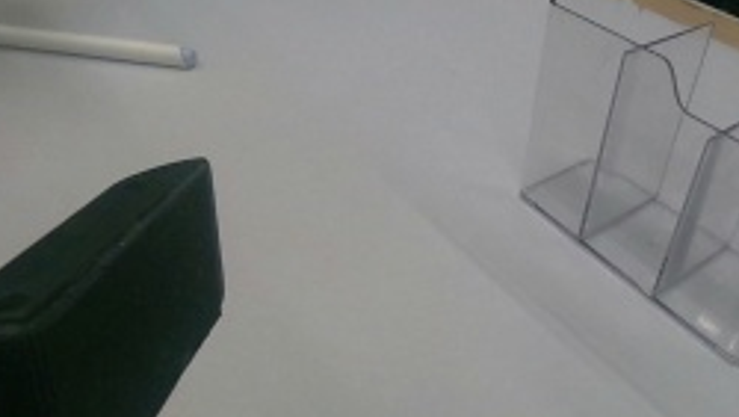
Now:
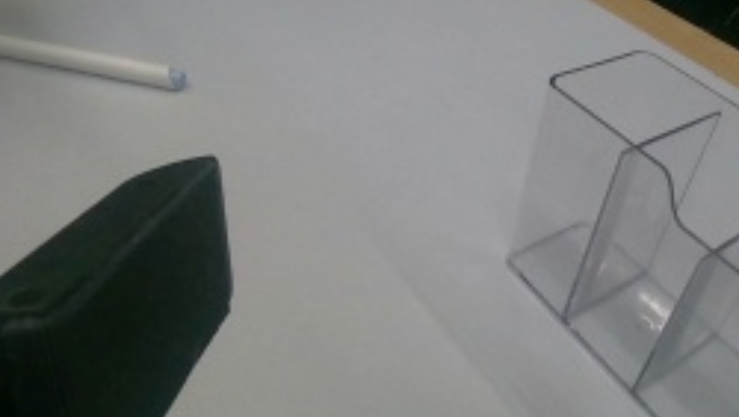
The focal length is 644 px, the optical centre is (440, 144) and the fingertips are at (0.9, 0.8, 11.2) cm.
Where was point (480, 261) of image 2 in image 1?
[494, 196]
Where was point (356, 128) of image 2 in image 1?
[362, 93]
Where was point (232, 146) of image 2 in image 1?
[242, 114]
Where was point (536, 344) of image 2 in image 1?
[556, 262]
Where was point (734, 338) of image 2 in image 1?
out of view
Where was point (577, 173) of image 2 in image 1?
[578, 117]
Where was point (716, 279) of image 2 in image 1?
[725, 164]
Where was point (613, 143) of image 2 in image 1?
[616, 46]
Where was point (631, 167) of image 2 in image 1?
[634, 66]
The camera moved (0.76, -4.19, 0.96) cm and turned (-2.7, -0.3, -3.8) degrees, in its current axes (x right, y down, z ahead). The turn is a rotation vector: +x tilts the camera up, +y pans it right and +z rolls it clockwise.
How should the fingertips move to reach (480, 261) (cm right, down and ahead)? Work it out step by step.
Same point in image 1: (494, 196)
Lens distortion: small
Without the rotation = (494, 196) rotated by (2.7, 0.3, 3.8) degrees = (495, 169)
Parallax in y = 169 − 261 = -92 px
Pixels from centre = 169 − 144 = 25 px
Depth = (focal length × move down − pixels from centre × move ahead) ÷ parallax = (644 × (-4.19) − 25 × 0.96) ÷ (-92) = (-2698.36 − 24) ÷ (-92) = -2722.36 ÷ (-92) = 29.6 cm
Right of the camera = (x − centre x) × depth ÷ focal length = (480 − 440) × 29.6 ÷ 644 = 1.8 cm
Down from the camera = (y − centre y) × depth ÷ focal length = (261 − 144) × 29.6 ÷ 644 = 5.4 cm
Offset = (right, down, depth) − fingertips = (1.8, 5.4, 29.6) − (0.9, 0.8, 11.2) = (0.9, 4.6, 18.4) cm
Between the fingers? no
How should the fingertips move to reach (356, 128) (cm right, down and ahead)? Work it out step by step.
Same point in image 1: (362, 93)
Lens distortion: small
Without the rotation = (362, 93) rotated by (2.7, 0.3, 3.8) degrees = (370, 57)
Parallax in y = 57 − 128 = -71 px
Pixels from centre = 57 − 144 = -87 px
Depth = (focal length × move down − pixels from centre × move ahead) ÷ parallax = (644 × (-4.19) − (-87) × 0.96) ÷ (-71) = (-2698.36 − (-83.52)) ÷ (-71) = -2614.84 ÷ (-71) = 36.8 cm
Right of the camera = (x − centre x) × depth ÷ focal length = (356 − 440) × 36.8 ÷ 644 = -4.8 cm
Down from the camera = (y − centre y) × depth ÷ focal length = (128 − 144) × 36.8 ÷ 644 = -0.9 cm
Offset = (right, down, depth) − fingertips = (-4.8, -0.9, 36.8) − (0.9, 0.8, 11.2) = (-5.7, -1.7, 25.6) cm
Between the fingers? no
